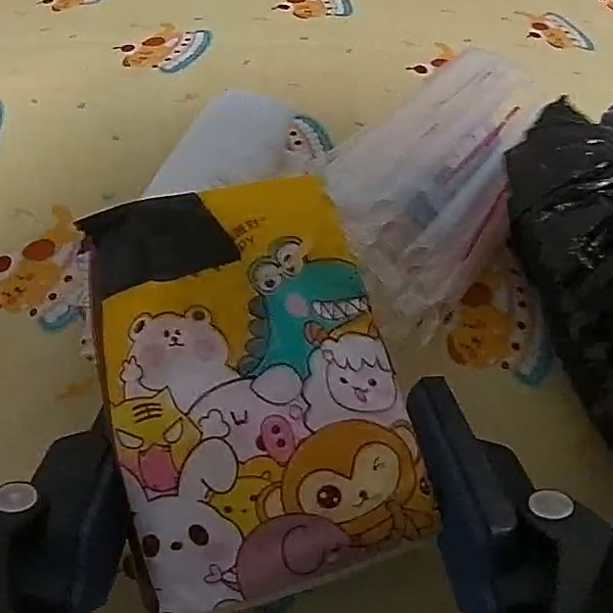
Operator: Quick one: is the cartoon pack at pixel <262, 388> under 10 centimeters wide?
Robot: Yes.
